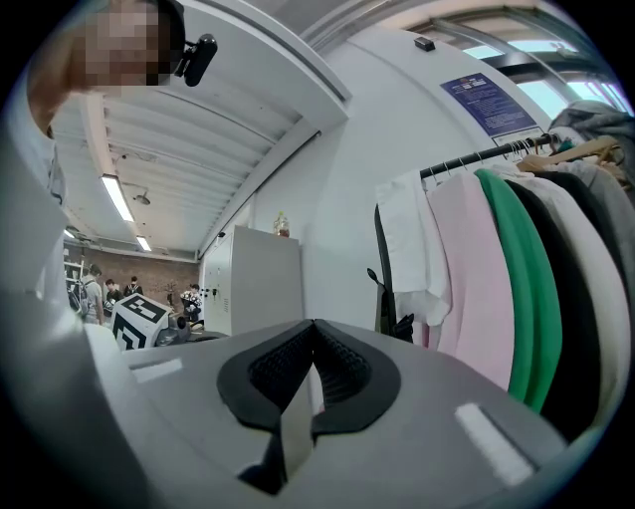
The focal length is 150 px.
Q1. Tell me how far into the scene the spot at x=384, y=298 sits, measured from the camera. Use millimetres. Return JSON.
A1. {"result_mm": 365}

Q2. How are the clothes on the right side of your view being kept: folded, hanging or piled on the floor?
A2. Hanging on a rail

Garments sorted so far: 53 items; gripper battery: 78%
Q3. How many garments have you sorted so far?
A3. You have sorted 53 garments so far.

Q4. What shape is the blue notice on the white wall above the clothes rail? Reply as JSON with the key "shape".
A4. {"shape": "rectangular"}

Q5. How far does the camera sit from the surface at x=422, y=193 in millimetres? Return JSON.
A5. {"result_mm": 297}

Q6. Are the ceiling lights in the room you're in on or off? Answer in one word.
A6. On

